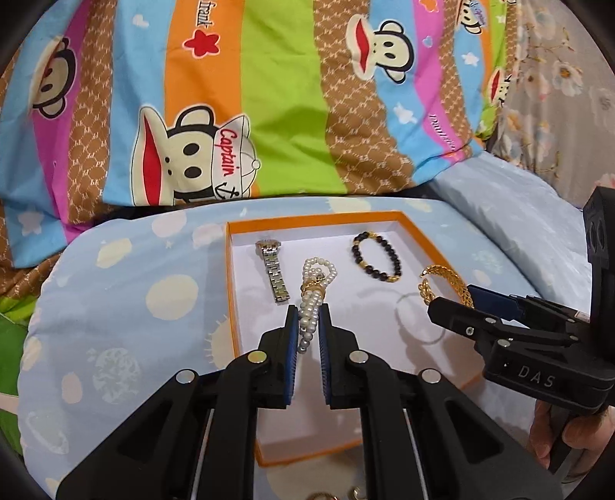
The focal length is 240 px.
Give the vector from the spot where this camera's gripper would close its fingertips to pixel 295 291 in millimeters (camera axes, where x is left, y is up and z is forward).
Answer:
(10, -2, 75)

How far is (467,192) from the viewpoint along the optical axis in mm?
355

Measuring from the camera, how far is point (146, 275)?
19.1 centimetres

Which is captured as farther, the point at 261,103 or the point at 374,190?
the point at 374,190

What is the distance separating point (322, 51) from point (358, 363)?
49.7 cm

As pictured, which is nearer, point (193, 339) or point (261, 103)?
point (193, 339)

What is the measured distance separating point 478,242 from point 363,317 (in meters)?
0.26

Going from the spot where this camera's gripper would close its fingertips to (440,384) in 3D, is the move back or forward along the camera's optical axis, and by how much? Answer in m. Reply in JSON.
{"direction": "back", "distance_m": 0.075}

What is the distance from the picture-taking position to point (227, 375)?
0.06 meters

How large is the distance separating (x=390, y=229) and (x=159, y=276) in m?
0.27

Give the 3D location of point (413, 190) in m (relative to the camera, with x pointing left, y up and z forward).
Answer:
(-0.205, 0.113, 0.417)

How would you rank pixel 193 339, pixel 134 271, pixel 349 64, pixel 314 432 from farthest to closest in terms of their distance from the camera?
1. pixel 349 64
2. pixel 134 271
3. pixel 193 339
4. pixel 314 432

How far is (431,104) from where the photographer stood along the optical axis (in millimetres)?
474

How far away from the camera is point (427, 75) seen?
44.5cm

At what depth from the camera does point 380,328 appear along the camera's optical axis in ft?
0.60

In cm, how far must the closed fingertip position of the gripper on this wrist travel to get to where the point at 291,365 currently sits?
5.6

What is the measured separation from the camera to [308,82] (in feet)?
1.13

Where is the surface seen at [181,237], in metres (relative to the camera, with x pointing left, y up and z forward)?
(0.138, 0.013, 0.235)

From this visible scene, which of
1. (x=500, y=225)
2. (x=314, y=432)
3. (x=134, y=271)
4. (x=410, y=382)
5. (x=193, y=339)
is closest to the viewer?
(x=410, y=382)

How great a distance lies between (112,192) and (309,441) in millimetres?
405

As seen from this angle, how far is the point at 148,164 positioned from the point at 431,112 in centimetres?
64.2

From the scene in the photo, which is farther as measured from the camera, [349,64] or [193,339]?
[349,64]

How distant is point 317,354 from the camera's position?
162 millimetres

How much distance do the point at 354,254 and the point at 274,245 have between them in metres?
0.08

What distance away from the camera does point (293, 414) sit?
12.7 centimetres

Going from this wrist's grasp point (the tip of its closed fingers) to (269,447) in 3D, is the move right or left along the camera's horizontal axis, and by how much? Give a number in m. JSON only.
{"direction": "left", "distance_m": 0.023}

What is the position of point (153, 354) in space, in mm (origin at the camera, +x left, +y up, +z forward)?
(117, -80, 140)
